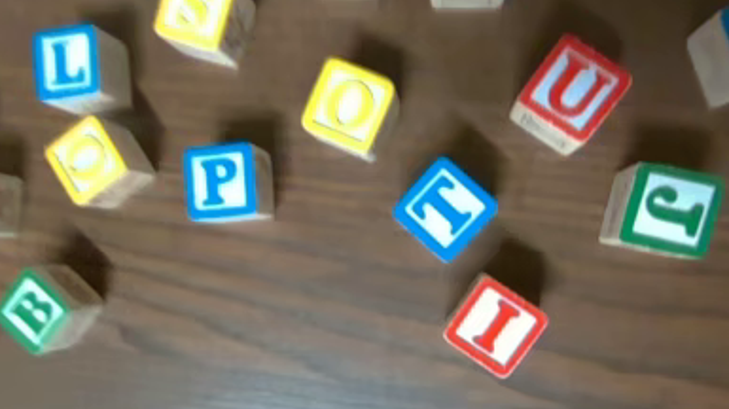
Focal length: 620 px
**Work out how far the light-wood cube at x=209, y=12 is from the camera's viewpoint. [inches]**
roughly 9.9 in

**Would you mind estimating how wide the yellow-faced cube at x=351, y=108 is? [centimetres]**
roughly 3.4 cm

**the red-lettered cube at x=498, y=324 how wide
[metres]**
roughly 0.031 m

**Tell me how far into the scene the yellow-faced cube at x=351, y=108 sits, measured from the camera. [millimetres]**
roughly 242 mm

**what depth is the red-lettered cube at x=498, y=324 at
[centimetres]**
roughly 23.5 cm

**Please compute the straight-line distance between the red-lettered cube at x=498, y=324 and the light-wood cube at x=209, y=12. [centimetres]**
roughly 17.1 cm

